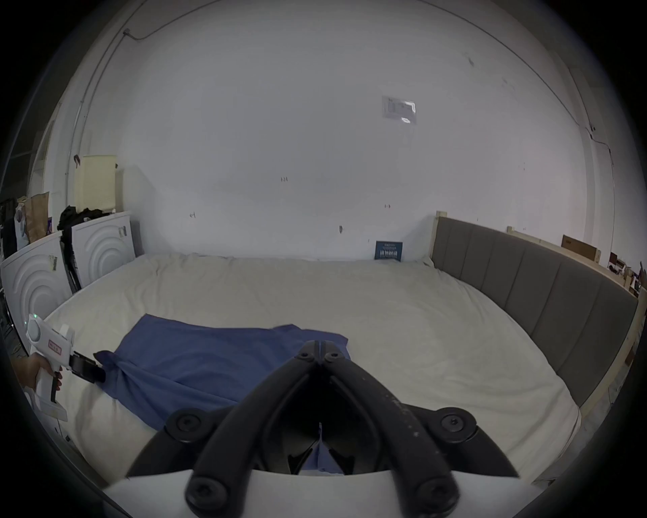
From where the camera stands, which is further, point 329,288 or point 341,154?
point 341,154

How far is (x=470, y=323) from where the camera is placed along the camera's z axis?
0.476 m

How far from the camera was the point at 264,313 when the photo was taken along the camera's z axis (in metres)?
0.560

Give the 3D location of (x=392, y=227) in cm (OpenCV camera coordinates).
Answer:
(41.8, -19.7, 111.3)

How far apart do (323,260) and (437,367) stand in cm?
89.4

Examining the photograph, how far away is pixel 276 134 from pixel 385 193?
2.404ft

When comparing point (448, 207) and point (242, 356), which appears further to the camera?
point (448, 207)

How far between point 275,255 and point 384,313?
78.7 cm

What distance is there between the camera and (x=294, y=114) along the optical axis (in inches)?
35.46

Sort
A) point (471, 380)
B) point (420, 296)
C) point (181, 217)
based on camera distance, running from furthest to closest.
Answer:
point (181, 217) → point (420, 296) → point (471, 380)

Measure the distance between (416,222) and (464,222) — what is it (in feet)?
1.192

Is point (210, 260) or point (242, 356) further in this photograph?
point (210, 260)

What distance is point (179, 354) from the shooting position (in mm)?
341

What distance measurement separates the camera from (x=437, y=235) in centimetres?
99.9

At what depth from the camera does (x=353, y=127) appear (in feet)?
3.051

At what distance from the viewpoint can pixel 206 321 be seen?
479 mm

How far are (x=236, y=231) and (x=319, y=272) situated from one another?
611mm

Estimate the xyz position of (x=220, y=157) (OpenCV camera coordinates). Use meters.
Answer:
(-0.641, -0.630, 0.964)

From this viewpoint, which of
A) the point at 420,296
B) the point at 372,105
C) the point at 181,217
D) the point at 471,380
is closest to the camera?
the point at 471,380

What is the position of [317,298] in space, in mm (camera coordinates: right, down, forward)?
(-20, 137, 665)

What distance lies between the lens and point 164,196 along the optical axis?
101.6 cm

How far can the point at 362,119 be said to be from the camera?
2.998 ft

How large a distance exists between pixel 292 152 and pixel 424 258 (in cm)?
102.5
